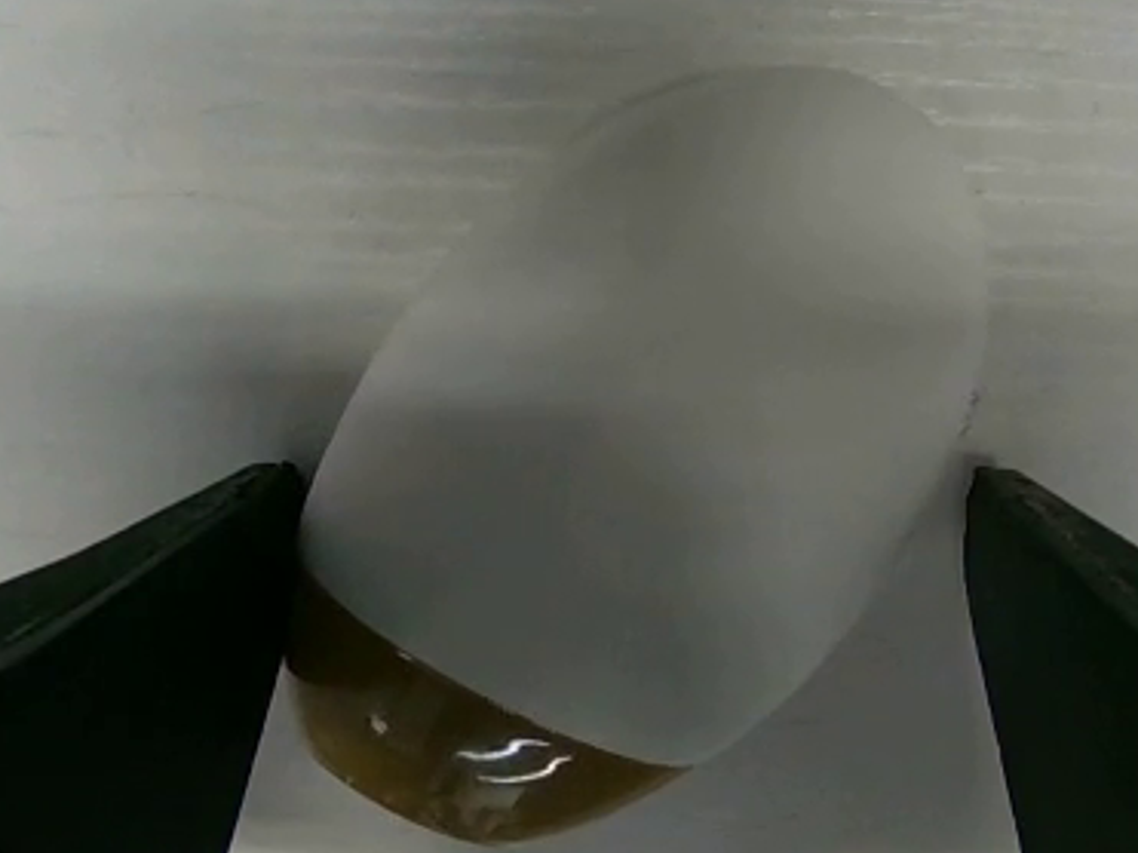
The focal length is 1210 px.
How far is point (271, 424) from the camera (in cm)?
14.7
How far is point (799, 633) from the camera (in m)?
0.151
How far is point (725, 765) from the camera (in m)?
0.166
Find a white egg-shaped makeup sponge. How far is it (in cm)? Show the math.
Location: (636, 461)
Opposite edges: (401, 808), (880, 90)
Size in the image = sqrt((880 - 401)**2 + (808 - 90)**2) = 863 px
Real size ~ 10.0 cm
Depth = focal length * real size / size in the image = 1210 * 10.0 / 863 = 14.0 cm
